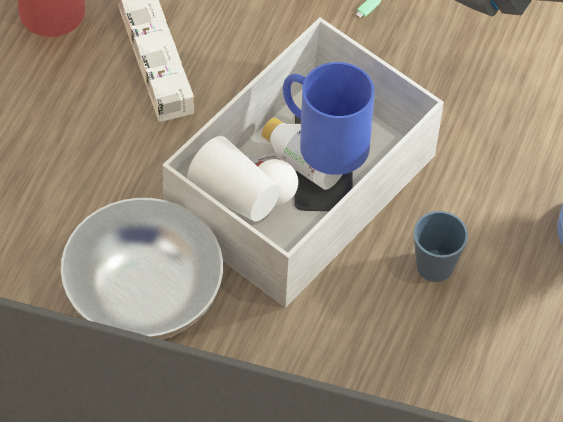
Prompt: Could you tell me how far apart the mug located at (331, 133) and the cup located at (233, 179) really are?
Options: 0.26 m | 0.13 m
Response: 0.13 m

Prompt: distance camera the surface at (342, 245)
Options: 26.57 m | 2.62 m | 12.27 m | 5.67 m
Response: 2.62 m

Prompt: How far are the surface at (342, 245) and the bowl located at (142, 267) from each other?
Options: 0.42 m | 0.25 m
Response: 0.25 m

Prompt: Guess how far the cup located at (233, 179) is from the lens.
Options: 2.52 m | 1.29 m | 0.66 m
Response: 2.52 m

Prompt: Kindly provide the distance between the surface at (46, 51) and the surface at (264, 138).
Options: 0.32 m | 0.18 m | 0.57 m | 0.10 m
Response: 0.32 m

Prompt: Compute the depth of the mug located at (331, 133) in camera coordinates.
Options: 1.38 m | 2.54 m
Response: 2.54 m

